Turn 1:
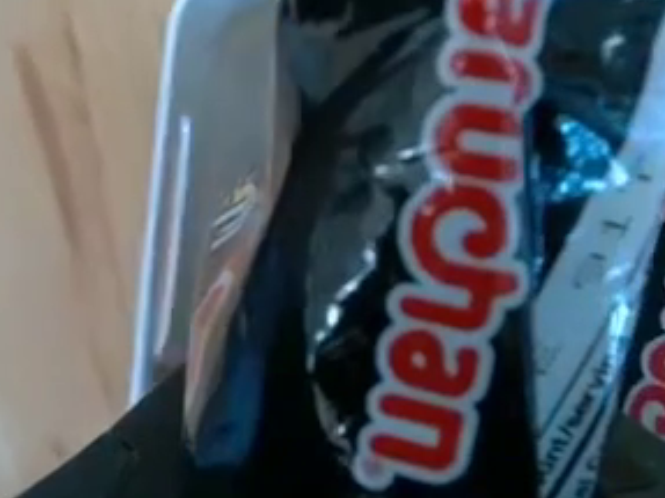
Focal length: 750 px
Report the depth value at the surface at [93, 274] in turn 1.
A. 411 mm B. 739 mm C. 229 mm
C
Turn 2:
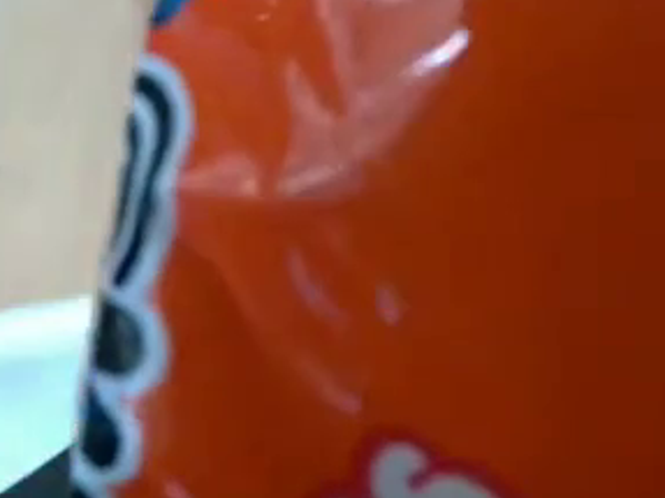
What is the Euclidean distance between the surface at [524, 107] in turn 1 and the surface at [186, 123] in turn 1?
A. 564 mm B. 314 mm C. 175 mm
C
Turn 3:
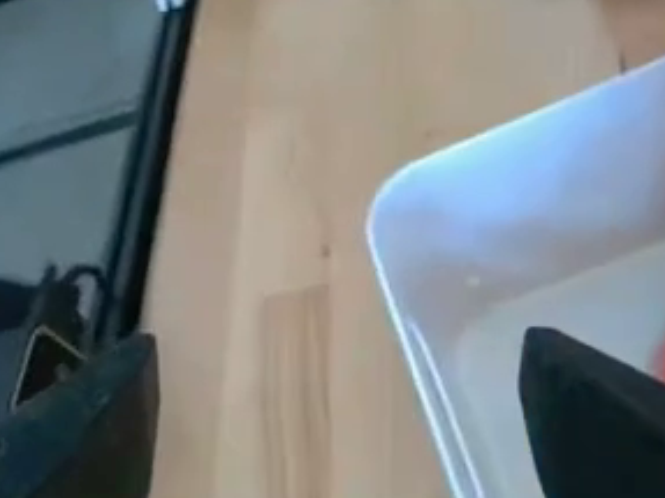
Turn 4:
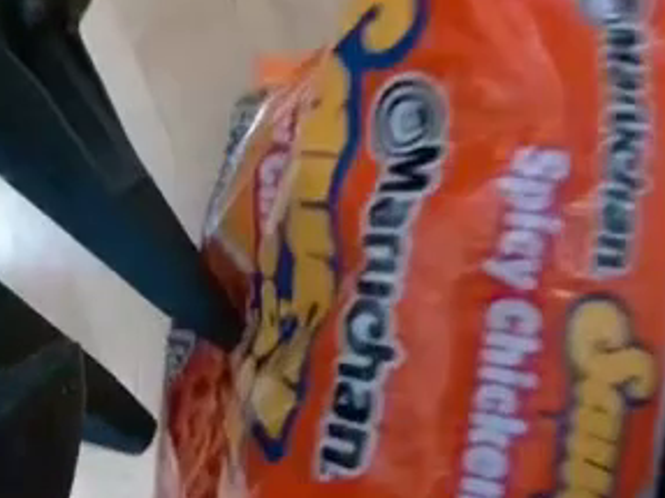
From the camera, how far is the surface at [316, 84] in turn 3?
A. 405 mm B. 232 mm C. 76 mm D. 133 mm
A
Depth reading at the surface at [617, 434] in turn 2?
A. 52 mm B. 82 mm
A
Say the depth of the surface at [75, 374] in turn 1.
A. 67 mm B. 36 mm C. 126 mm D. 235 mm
D
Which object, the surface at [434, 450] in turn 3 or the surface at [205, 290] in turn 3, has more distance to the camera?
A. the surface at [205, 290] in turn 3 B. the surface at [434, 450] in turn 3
A
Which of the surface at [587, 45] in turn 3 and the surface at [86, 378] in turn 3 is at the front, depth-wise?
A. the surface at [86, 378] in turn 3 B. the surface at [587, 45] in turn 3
A
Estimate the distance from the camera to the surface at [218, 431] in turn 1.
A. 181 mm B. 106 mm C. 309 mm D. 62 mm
D
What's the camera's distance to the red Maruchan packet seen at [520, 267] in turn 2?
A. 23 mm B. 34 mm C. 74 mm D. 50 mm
D
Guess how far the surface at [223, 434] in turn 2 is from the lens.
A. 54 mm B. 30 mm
A
